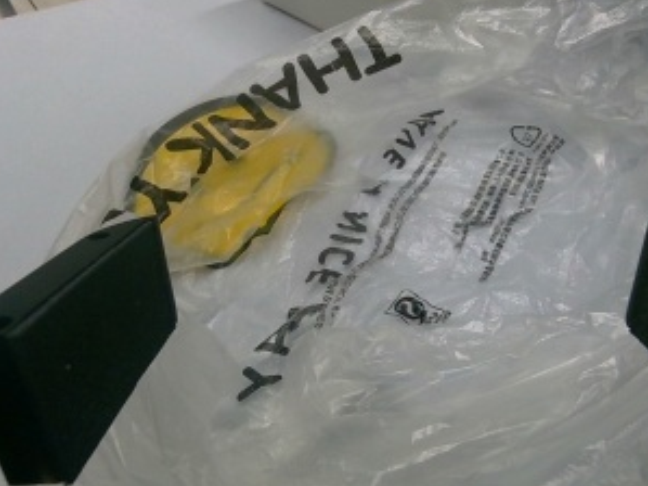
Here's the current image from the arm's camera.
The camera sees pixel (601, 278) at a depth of 183 millimetres.
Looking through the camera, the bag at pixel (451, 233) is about 207 millimetres away.
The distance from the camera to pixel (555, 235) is 201 millimetres.
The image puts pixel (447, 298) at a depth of 181 millimetres.
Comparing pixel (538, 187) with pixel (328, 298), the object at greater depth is pixel (538, 187).
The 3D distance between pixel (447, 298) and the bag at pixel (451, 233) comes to 38 millimetres.
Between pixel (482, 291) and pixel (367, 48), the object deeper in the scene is pixel (367, 48).
